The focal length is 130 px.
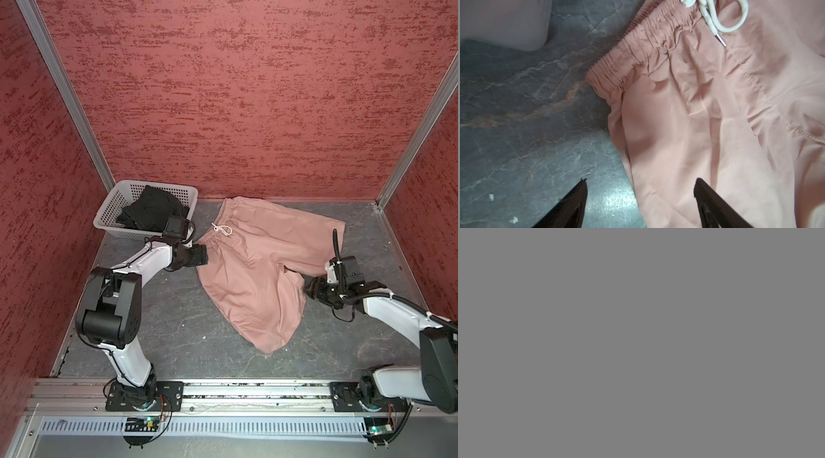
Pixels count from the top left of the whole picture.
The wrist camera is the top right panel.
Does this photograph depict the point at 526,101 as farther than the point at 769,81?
No

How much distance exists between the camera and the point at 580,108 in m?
0.14

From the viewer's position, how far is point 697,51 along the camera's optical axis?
0.482ft

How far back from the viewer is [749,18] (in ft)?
0.53

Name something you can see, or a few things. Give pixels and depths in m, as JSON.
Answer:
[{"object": "gathered waistband", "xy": [638, 59], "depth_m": 0.135}, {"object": "pink shorts", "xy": [706, 128], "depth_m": 0.151}]

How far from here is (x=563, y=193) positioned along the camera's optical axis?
134mm

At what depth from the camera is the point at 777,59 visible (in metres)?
0.17

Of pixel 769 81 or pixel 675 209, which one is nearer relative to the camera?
pixel 675 209

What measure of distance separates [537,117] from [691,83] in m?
0.16

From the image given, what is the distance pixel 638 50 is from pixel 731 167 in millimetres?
170

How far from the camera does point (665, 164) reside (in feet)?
0.45

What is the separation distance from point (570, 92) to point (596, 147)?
0.06 metres

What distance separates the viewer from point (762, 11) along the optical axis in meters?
0.16

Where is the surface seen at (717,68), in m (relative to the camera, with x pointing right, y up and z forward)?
(0.092, 0.051, 0.154)

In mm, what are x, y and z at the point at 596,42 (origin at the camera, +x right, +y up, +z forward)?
(-49, 71, 138)

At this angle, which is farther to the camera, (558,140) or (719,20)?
(719,20)

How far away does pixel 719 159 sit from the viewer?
153mm

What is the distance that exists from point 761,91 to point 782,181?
0.426ft
